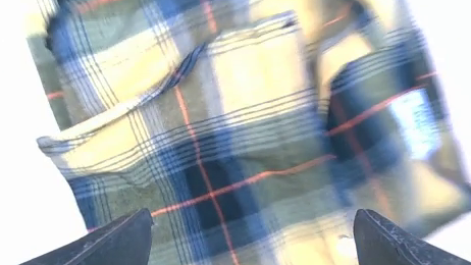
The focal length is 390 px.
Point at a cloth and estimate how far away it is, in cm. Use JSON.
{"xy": [252, 99], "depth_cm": 26.5}
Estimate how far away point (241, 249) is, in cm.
26.4
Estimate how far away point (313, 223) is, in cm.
27.4
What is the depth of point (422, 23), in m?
0.342
